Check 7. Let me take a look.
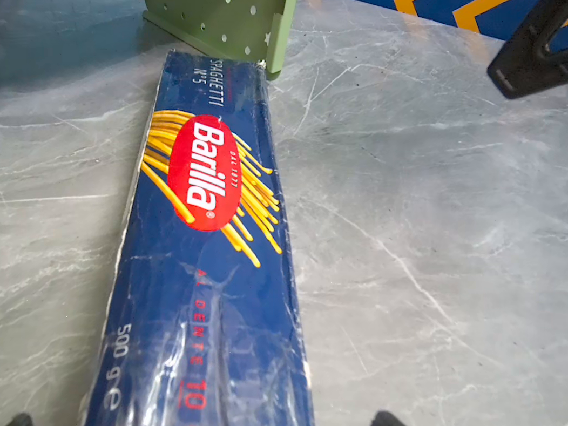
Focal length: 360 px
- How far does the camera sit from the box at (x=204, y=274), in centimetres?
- 12 cm
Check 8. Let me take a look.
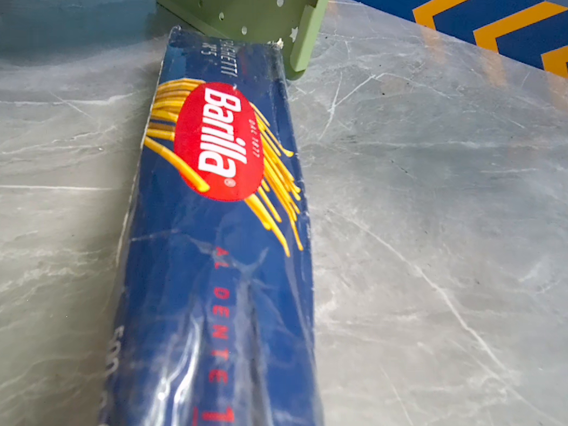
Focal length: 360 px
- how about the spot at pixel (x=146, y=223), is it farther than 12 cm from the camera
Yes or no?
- no
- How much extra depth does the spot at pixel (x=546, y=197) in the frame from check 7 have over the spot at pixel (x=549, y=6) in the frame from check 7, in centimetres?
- 13 cm
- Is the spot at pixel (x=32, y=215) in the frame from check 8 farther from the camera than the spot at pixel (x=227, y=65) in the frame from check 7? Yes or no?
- no
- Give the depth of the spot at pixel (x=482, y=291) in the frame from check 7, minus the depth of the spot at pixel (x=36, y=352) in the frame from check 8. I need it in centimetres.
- 10 cm
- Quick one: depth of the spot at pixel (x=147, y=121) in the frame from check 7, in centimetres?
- 25 cm
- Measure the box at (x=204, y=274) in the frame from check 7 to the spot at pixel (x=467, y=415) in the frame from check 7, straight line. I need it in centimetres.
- 12 cm
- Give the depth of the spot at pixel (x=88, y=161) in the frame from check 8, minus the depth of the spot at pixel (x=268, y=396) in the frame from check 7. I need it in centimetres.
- 7 cm
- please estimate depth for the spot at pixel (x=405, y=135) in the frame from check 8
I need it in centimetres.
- 29 cm
